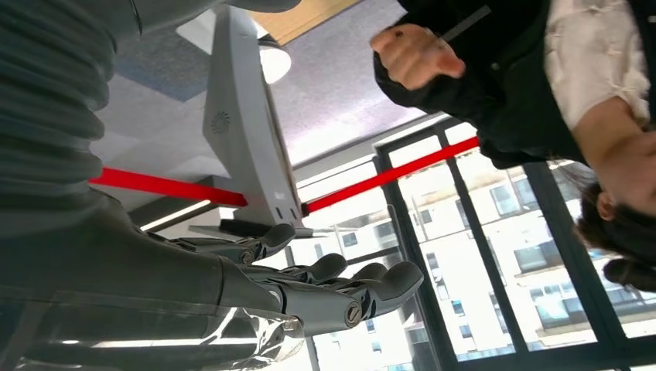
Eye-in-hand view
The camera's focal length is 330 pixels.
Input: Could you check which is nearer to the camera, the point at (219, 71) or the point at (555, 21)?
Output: The point at (555, 21).
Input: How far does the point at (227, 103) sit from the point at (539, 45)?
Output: 1.11m.
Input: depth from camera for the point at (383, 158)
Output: 4.33m.
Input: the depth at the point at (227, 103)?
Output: 1.37m.
